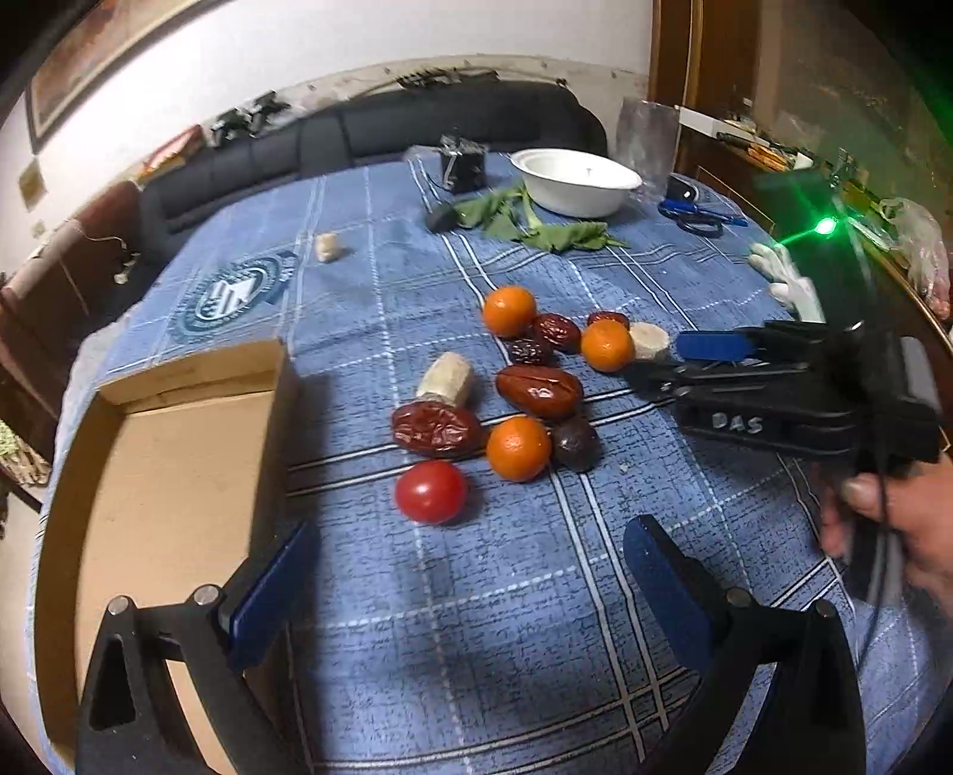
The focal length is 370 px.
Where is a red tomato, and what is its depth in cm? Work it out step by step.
Position in the image: (430, 492)
Edge pixels: (395, 487), (468, 497)
Size in pixels = sqrt((468 - 395)^2 + (497 - 487)^2) = 74 px
Physical size ≈ 3.1 cm
Depth = focal length * physical size / size in pixels = 370 * 3.1 / 74 = 15.5 cm
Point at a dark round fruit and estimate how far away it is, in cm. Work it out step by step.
Position in the image: (575, 445)
Edge pixels: (569, 418), (581, 472)
Size in pixels = sqrt((581 - 569)^2 + (472 - 418)^2) = 55 px
Physical size ≈ 2.7 cm
Depth = focal length * physical size / size in pixels = 370 * 2.7 / 55 = 18.2 cm
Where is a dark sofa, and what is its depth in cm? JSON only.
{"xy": [417, 126], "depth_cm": 90.4}
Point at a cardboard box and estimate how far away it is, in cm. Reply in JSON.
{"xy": [167, 465], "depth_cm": 17.6}
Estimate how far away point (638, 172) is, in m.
0.378
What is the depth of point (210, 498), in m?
0.165
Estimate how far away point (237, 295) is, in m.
0.290
